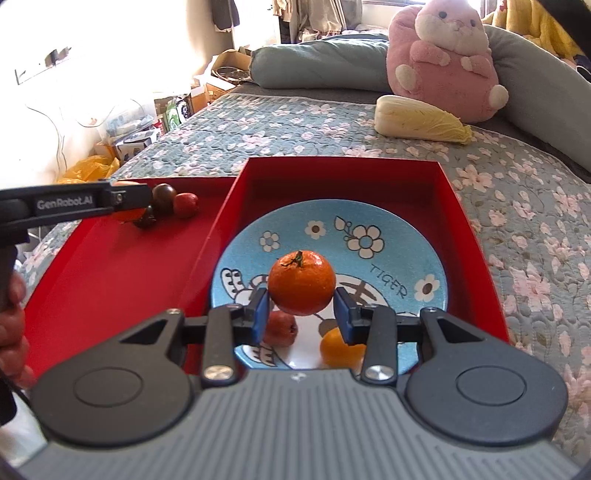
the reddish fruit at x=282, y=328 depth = 19 centimeters
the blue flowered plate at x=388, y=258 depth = 26 centimeters
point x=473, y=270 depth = 20 centimeters
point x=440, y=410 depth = 4 centimeters
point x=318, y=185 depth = 33 centimeters
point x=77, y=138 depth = 98 centimeters
